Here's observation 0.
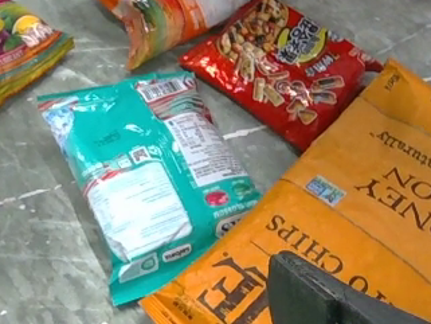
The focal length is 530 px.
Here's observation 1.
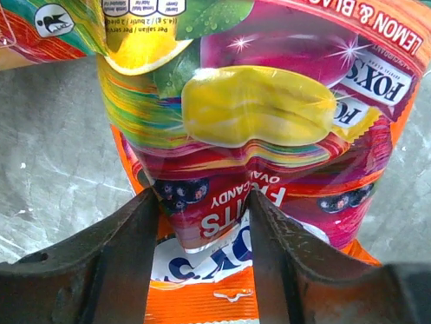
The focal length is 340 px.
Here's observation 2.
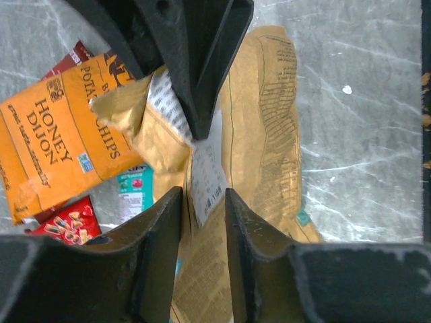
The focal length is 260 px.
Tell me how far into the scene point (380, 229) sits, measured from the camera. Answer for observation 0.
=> 36.1 cm.
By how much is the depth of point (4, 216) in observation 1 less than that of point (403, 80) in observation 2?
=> 11.2 cm.
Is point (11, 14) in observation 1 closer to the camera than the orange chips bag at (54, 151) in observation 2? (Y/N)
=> Y.
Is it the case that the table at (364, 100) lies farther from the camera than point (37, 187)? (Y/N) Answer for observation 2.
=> N.
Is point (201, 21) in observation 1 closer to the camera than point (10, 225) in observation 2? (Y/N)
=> Y.
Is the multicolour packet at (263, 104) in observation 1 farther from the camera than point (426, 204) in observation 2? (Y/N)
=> N.
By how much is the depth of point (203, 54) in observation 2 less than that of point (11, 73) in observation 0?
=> 29.3 cm.
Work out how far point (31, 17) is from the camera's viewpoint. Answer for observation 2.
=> 42.1 cm.
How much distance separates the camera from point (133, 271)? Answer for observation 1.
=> 10.4 cm.
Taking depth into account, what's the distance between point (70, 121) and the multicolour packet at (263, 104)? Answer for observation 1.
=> 8.9 cm.
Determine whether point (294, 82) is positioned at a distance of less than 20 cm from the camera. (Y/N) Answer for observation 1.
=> Y.
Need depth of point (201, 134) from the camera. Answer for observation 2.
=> 15.2 cm.
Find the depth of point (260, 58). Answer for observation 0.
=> 46.2 cm.
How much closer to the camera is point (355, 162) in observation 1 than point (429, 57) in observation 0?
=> 40.7 cm.
